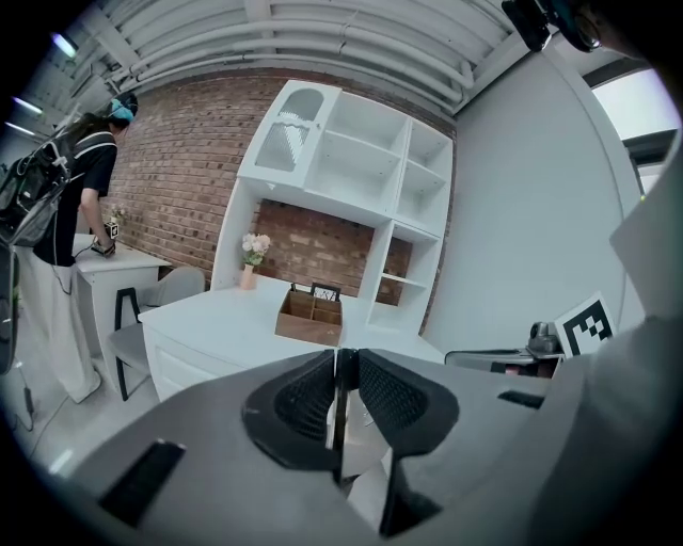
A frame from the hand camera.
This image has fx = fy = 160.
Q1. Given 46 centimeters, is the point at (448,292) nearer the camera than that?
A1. nope

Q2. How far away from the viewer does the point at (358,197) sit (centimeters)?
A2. 89.2

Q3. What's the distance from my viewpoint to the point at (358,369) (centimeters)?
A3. 10.8

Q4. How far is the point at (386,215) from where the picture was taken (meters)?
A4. 0.680

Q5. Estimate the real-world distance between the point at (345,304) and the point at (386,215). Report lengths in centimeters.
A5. 52.6

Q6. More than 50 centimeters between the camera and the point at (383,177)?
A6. yep

